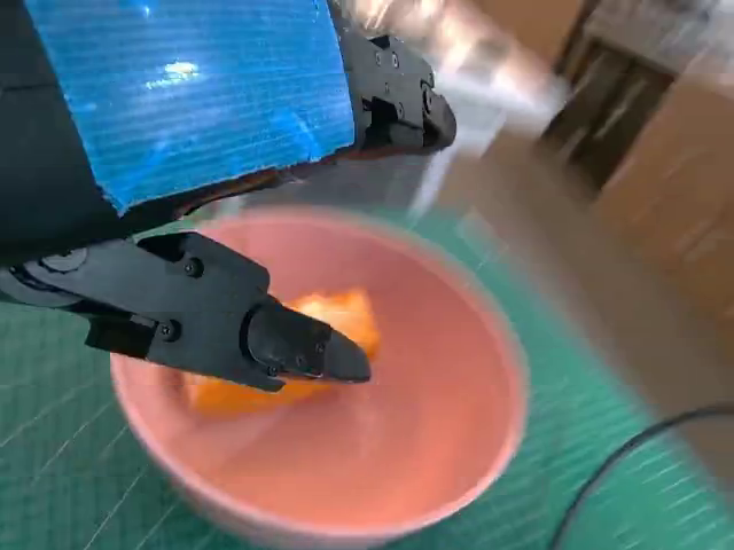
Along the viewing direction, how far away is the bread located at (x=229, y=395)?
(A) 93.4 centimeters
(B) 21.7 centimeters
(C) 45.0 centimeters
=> (B) 21.7 centimeters
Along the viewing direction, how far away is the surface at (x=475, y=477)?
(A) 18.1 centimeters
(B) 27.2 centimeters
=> (A) 18.1 centimeters
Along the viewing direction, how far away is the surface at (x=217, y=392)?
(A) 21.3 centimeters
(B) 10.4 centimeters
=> (A) 21.3 centimeters
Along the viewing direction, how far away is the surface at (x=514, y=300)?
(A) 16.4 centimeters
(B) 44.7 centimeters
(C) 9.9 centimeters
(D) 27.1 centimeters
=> (B) 44.7 centimeters
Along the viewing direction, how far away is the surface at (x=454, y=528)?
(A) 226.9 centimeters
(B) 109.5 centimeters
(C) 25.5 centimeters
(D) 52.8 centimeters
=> (C) 25.5 centimeters
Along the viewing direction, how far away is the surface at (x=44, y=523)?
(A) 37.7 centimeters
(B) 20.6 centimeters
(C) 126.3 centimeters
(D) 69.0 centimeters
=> (B) 20.6 centimeters
